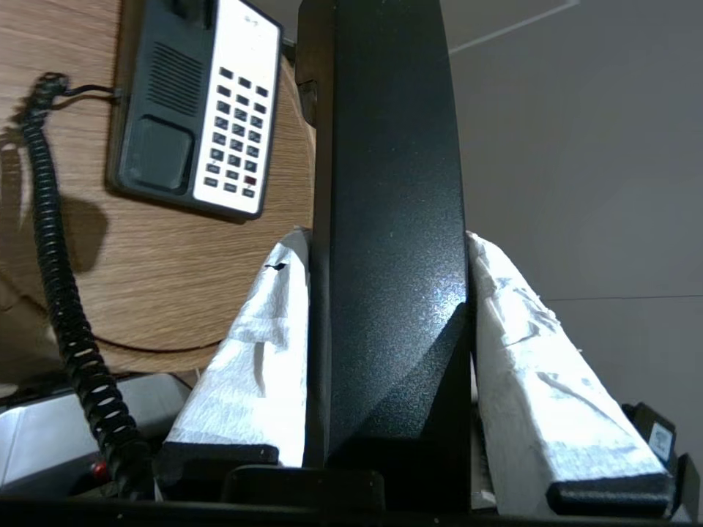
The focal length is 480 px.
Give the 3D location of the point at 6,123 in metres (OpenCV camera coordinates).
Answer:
(-0.256, -0.104, 0.346)

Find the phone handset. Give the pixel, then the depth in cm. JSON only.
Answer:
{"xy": [388, 219], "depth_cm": 10.2}

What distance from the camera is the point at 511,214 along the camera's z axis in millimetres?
885

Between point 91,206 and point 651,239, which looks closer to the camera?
point 91,206

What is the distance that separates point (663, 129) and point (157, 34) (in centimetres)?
72.4

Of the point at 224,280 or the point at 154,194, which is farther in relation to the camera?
the point at 224,280

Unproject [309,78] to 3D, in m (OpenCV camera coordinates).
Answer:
(-0.011, -0.049, 0.128)

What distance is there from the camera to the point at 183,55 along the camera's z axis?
1.358 feet

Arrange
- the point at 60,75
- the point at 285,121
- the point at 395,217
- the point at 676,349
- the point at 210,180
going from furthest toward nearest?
the point at 676,349
the point at 285,121
the point at 210,180
the point at 60,75
the point at 395,217

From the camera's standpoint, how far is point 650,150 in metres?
0.745

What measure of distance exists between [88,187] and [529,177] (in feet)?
2.375

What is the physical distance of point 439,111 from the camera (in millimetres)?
114

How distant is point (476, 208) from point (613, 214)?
24.1cm

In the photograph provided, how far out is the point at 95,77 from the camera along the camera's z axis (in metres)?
0.401

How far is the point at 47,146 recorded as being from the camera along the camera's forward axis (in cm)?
33.2

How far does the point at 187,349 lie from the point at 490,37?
80.4cm

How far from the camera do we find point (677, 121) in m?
0.722

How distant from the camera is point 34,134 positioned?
0.331 m
